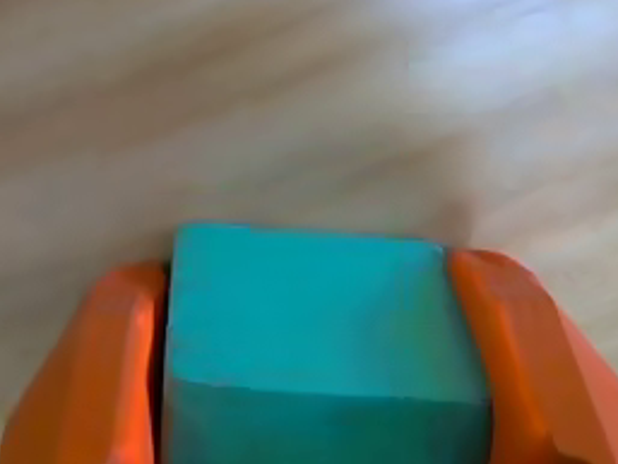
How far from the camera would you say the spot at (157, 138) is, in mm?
136
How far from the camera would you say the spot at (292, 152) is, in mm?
139
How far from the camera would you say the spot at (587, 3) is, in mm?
132
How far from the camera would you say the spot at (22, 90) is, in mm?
130
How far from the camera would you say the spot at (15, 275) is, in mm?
144
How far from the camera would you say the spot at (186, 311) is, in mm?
122
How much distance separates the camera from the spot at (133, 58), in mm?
130
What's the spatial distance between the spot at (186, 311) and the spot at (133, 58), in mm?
36
